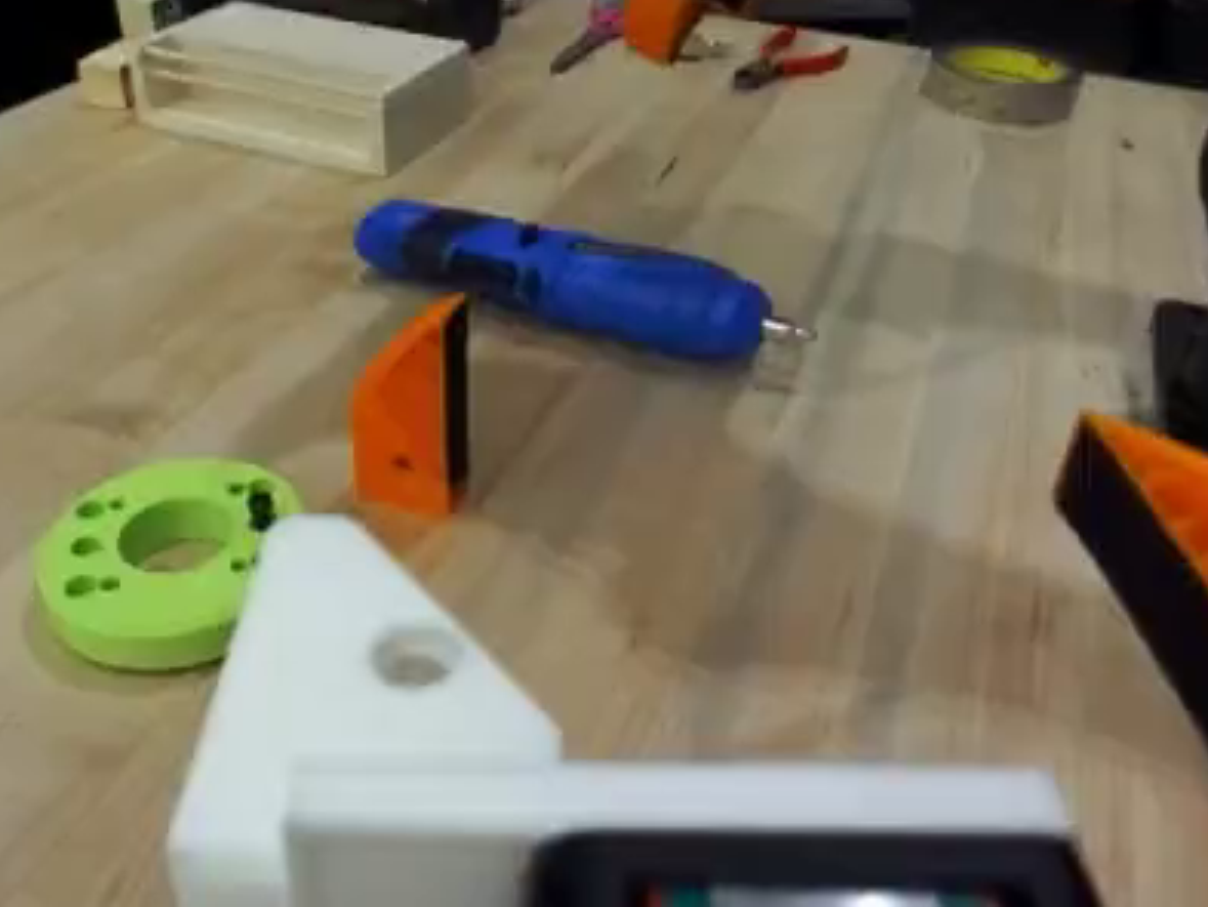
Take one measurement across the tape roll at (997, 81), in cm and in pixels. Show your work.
True size ≈ 10.5 cm
Edge pixels: (926, 71), (1078, 96)
Size in the image = √((1078 − 926)² + (96 − 71)²) = 154 px
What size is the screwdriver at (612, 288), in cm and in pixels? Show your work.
True size ≈ 22.3 cm
Edge pixels: (361, 226), (809, 338)
Size in the image = √((809 − 361)² + (338 − 226)²) = 462 px
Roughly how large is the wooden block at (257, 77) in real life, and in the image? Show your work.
True size ≈ 21.0 cm
Edge pixels: (135, 55), (461, 116)
Size in the image = √((461 − 135)² + (116 − 55)²) = 332 px
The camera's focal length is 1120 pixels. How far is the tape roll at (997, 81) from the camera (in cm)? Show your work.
Depth = focal length × true size ÷ size in the image = 1120 × 10.5 ÷ 154 = 76.4 cm
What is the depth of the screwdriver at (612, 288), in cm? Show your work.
Depth = focal length × true size ÷ size in the image = 1120 × 22.3 ÷ 462 = 54.1 cm
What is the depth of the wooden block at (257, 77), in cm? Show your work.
Depth = focal length × true size ÷ size in the image = 1120 × 21.0 ÷ 332 = 70.8 cm
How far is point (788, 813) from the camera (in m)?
0.100
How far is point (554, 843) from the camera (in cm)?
10.1
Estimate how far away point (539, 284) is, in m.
0.515
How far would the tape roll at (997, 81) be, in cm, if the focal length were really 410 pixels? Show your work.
Depth = focal length × true size ÷ size in the image = 410 × 10.5 ÷ 154 = 28.0 cm
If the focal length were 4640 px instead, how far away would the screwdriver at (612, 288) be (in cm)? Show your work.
Depth = focal length × true size ÷ size in the image = 4640 × 22.3 ÷ 462 = 224.0 cm
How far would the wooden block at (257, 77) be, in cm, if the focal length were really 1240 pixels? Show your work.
Depth = focal length × true size ÷ size in the image = 1240 × 21.0 ÷ 332 = 78.4 cm
